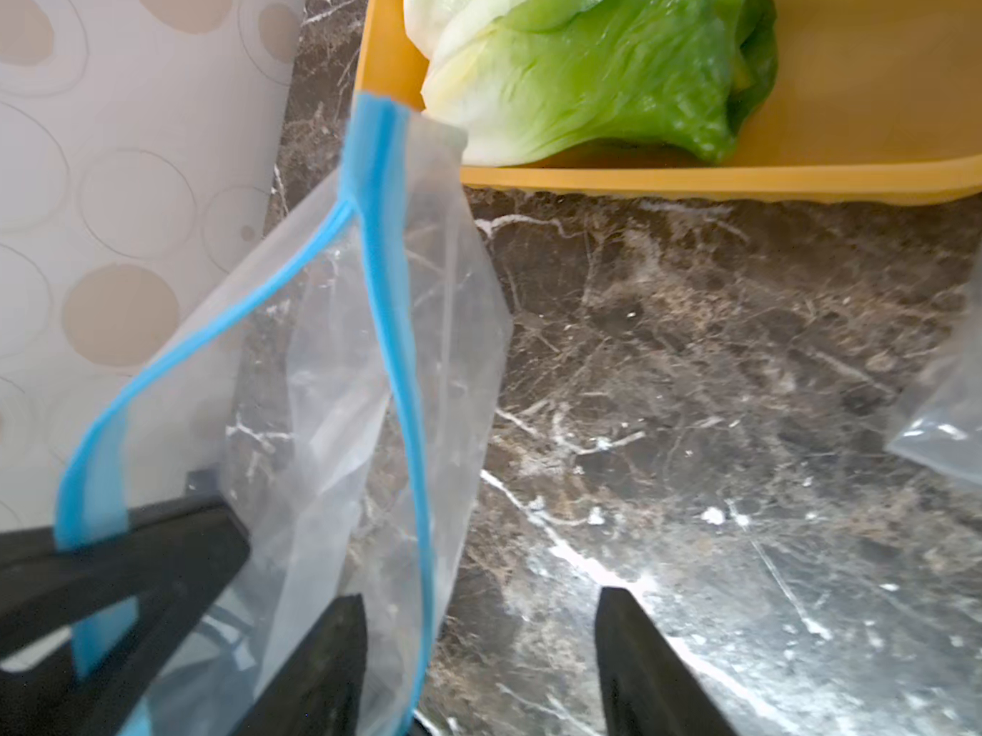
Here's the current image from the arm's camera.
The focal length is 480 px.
Fingertips to the shallow orange plastic tray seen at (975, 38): how far?
About 27.0cm.
